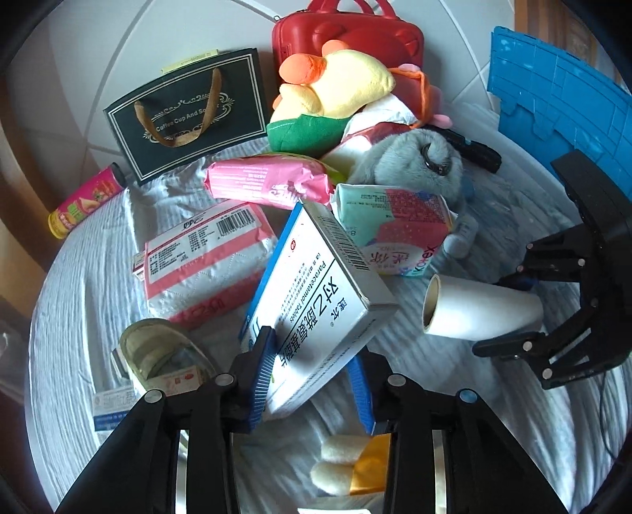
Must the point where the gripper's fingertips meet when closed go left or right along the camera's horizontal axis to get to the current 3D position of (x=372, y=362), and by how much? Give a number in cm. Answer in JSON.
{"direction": "right", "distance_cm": 2.5}

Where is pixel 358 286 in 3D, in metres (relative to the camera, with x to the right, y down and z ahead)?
(0.015, 0.006, 0.079)

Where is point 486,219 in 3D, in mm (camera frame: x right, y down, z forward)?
(215, -63, 239)

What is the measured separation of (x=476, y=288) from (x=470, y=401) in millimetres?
107

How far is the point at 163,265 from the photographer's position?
0.169 metres

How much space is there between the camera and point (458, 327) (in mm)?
141

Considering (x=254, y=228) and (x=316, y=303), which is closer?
(x=316, y=303)

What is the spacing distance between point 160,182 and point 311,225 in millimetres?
359

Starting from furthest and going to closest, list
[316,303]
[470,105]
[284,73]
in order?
[470,105] → [284,73] → [316,303]

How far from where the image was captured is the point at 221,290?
174mm

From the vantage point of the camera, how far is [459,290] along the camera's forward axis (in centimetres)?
14.2

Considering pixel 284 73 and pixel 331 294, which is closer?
pixel 331 294

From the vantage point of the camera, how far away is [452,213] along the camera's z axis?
6.01 inches

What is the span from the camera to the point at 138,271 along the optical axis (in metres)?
0.215

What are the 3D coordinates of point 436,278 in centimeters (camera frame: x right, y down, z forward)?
(8.8, 0.6, 15.7)

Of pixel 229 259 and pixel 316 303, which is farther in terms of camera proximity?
pixel 229 259

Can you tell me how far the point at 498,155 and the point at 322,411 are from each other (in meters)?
0.435

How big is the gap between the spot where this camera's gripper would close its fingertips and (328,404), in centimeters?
6.2

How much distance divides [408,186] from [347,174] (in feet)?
0.322

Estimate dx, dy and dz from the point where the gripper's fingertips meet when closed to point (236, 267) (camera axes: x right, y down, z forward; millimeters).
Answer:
(-54, -37, 41)

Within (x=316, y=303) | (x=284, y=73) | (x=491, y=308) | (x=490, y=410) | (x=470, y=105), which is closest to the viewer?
(x=490, y=410)

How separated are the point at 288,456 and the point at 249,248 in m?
0.152

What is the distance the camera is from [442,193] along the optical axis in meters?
0.156

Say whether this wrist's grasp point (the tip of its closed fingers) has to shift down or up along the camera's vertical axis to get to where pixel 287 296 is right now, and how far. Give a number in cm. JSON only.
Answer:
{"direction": "up", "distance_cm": 2.2}

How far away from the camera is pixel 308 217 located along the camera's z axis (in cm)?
10.3

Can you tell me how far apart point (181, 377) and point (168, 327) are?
4.0 cm

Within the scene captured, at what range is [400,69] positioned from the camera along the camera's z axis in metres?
0.214
